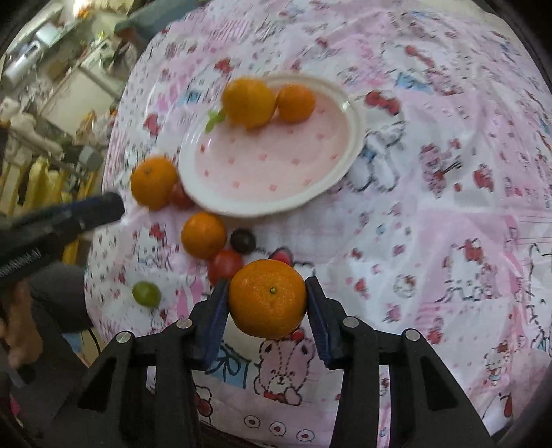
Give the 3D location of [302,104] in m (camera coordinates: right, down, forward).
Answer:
(0.036, -0.129, 0.191)

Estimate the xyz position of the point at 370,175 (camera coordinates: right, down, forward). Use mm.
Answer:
(88, -46, 164)

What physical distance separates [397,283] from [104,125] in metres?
2.14

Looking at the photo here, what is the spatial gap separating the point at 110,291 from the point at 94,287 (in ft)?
0.16

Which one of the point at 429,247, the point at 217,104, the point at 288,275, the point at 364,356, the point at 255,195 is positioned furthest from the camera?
the point at 217,104

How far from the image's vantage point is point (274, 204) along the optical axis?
167mm

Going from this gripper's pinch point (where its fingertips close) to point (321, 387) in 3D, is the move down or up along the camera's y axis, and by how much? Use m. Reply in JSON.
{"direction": "down", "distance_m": 0.075}

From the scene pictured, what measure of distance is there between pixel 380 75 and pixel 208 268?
0.979 ft

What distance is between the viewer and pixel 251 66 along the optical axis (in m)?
0.25

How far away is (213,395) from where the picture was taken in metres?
0.14

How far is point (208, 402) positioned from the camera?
0.460 feet

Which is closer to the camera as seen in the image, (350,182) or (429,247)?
(429,247)

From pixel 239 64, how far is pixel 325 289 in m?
0.34

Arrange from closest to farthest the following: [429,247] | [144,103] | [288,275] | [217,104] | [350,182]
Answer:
[288,275] < [429,247] < [350,182] < [217,104] < [144,103]

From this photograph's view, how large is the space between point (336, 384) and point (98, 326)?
307mm

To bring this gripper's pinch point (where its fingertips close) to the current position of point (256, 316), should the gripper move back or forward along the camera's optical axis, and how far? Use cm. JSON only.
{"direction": "back", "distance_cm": 3.5}

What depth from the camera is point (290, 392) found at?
12.2 centimetres

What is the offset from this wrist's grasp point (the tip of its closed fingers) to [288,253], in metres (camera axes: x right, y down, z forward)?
(0.016, -0.016, 0.047)

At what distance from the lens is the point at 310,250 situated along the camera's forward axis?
0.557 feet

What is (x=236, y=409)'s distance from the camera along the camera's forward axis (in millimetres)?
130

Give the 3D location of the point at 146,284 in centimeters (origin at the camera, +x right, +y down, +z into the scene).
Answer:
(-12.4, 5.7, 18.9)

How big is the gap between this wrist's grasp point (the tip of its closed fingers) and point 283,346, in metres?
0.06

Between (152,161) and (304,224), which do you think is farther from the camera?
(152,161)

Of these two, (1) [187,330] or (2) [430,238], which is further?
(2) [430,238]

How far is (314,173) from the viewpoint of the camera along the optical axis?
0.19 metres

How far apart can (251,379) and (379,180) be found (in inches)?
7.69

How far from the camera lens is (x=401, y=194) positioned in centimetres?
15.1
